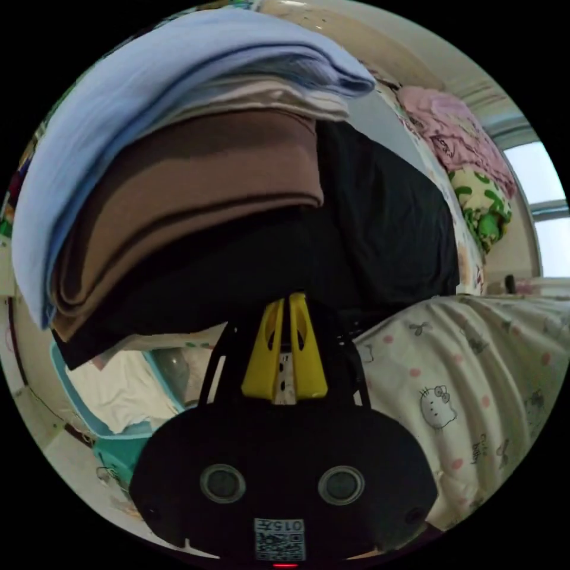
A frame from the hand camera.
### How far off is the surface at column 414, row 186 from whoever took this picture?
36.3 cm

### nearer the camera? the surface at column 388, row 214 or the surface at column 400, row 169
the surface at column 388, row 214

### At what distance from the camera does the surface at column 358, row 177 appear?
28.5 cm

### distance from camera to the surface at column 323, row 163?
25.6 cm

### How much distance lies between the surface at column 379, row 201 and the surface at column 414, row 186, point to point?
24.6 cm

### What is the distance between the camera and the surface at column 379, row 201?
29.4 cm

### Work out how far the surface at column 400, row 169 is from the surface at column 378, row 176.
15.7 cm

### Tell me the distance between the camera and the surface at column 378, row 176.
30.5 cm

